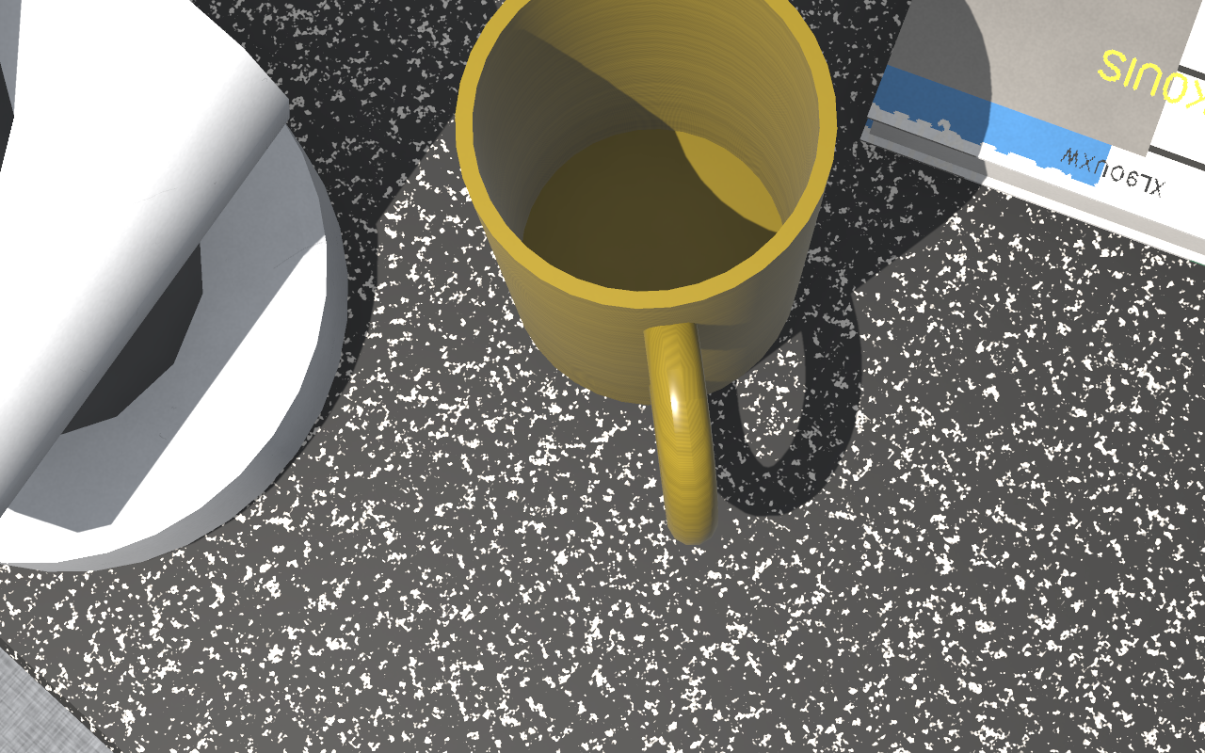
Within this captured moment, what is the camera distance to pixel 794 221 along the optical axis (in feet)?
1.108

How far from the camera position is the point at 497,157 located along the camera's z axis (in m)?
0.385

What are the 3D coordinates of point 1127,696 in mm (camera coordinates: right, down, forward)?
(114, 70, 430)

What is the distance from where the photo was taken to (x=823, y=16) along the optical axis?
458 millimetres

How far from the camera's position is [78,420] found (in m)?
0.405

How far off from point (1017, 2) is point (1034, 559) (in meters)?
0.123

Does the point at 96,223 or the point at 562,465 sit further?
the point at 562,465

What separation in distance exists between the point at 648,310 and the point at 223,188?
78 millimetres

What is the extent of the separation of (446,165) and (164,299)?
87 millimetres

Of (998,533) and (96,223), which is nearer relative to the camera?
(96,223)

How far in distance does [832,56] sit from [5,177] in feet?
0.693

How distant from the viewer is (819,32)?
0.457m

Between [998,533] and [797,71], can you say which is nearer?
[797,71]

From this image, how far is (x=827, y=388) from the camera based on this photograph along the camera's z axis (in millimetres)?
443

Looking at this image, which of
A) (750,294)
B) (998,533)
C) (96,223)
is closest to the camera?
(96,223)

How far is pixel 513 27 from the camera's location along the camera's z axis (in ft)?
1.148

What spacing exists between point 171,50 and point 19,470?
78 mm

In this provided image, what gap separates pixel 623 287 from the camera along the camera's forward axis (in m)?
0.445

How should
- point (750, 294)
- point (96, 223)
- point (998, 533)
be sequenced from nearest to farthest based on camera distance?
point (96, 223)
point (750, 294)
point (998, 533)

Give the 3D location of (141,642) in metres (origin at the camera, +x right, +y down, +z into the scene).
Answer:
(-0.103, 0.059, 0.440)

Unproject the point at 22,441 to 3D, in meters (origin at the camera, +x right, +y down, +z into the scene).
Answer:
(-0.099, 0.011, 0.337)

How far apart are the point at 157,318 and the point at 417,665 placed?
9.9 centimetres

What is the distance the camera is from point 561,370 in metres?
0.443
